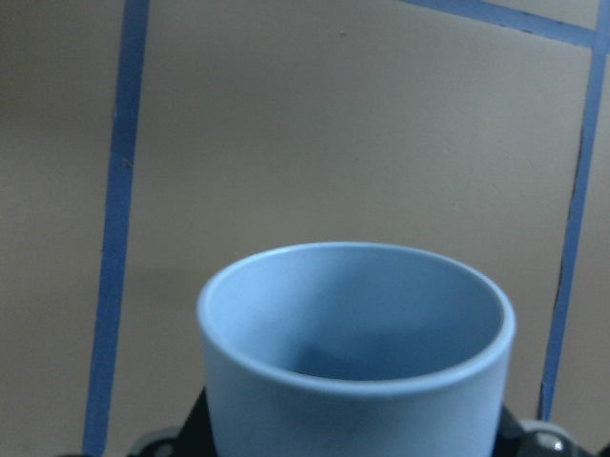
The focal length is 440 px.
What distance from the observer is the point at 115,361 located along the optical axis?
190 millimetres

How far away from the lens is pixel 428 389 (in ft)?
0.34

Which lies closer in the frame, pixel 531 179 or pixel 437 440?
pixel 437 440

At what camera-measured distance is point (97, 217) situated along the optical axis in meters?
0.18

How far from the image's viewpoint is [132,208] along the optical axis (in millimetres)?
187

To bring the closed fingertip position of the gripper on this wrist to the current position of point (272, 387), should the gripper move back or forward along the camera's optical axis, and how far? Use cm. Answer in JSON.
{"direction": "back", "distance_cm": 6.6}

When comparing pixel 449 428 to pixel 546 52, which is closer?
pixel 449 428

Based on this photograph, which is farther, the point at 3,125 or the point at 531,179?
the point at 531,179

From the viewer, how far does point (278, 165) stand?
199 mm

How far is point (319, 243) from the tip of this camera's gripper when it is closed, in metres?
0.07

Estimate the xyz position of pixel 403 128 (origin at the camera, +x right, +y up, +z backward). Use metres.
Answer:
(0.044, 0.046, -0.210)

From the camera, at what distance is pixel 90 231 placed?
7.25 inches

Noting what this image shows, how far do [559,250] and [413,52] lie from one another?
5.10 inches

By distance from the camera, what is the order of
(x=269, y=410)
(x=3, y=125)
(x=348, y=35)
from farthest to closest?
(x=348, y=35), (x=3, y=125), (x=269, y=410)

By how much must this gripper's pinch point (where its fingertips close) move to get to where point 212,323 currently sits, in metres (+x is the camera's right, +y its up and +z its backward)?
(-0.054, 0.017, -0.034)

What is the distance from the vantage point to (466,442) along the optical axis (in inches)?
4.12

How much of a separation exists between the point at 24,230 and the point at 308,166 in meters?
0.12

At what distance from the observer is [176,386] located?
197mm

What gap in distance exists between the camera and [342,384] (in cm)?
9.2

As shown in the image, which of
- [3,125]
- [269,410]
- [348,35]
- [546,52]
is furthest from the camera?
[546,52]

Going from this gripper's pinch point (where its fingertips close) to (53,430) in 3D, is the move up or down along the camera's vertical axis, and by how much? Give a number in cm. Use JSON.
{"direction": "down", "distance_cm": 2.8}

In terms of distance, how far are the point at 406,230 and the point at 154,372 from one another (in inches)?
5.23

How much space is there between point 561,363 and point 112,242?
24.0cm

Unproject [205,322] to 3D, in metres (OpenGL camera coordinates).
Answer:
(-0.050, -0.046, -0.210)

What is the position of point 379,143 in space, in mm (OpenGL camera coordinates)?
(33, 39, -208)

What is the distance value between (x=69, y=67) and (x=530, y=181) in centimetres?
22.0

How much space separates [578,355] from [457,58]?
175 mm
